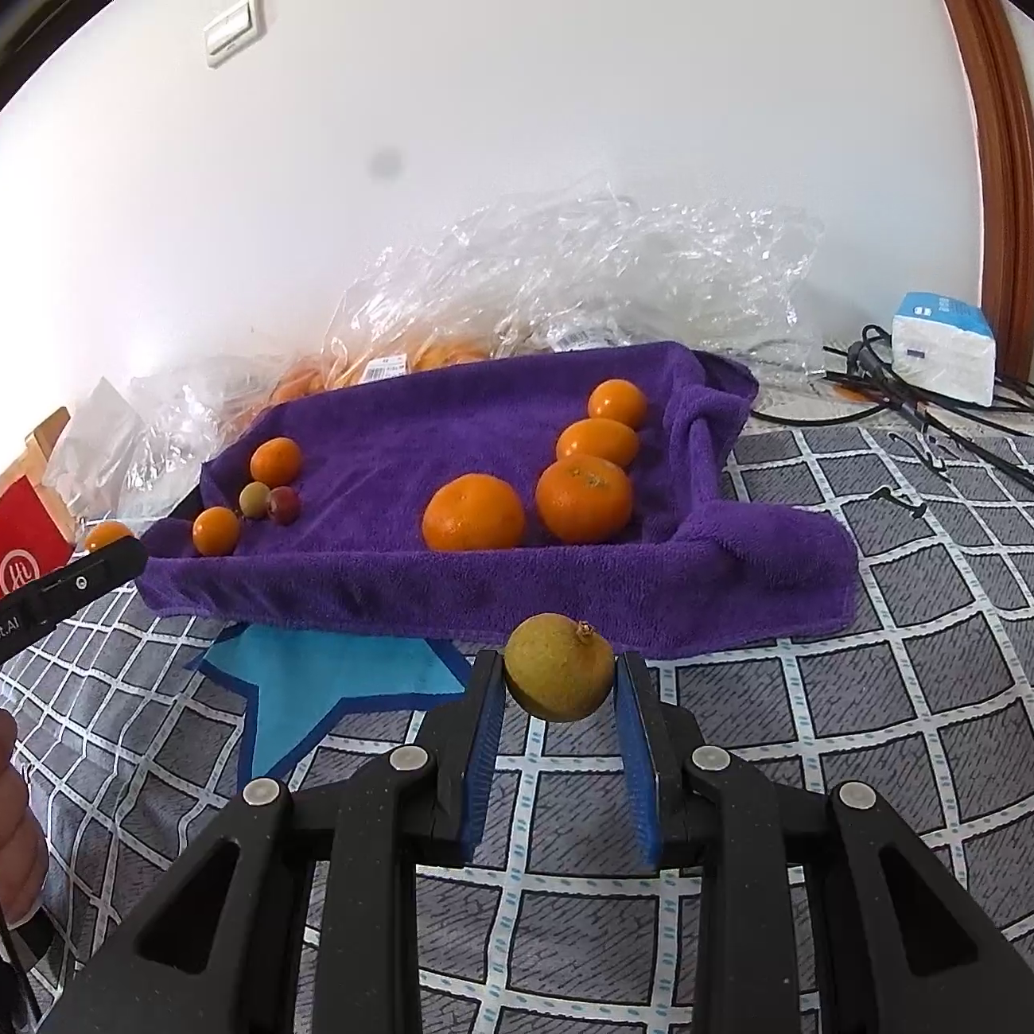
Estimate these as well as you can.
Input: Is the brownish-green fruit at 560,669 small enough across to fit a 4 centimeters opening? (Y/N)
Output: Y
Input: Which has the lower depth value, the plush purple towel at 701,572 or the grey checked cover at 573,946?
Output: grey checked cover
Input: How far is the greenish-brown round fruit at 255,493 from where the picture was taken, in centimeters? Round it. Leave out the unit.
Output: 27
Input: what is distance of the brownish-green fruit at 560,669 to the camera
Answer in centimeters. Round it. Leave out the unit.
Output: 11
